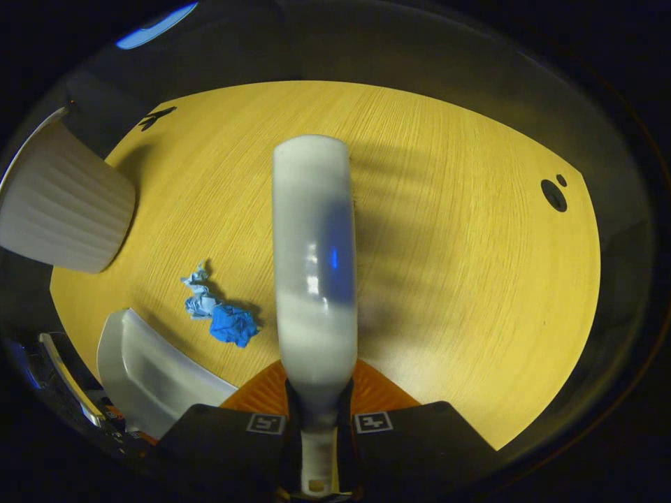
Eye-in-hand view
[INFO] lens-to-point at 374,349 distance: 161 mm
[INFO] the scraps at 218,314 camera range: 152 mm
[INFO] the small grey broom at 312,265 depth from viewpoint: 85 mm
[INFO] depth excess of the point at 486,348 over the point at 322,367: 63 mm
[INFO] the scraps at 218,314–the small grey broom at 312,265 distance: 117 mm
[INFO] est. distance the point at 368,334 to the point at 486,348: 114 mm
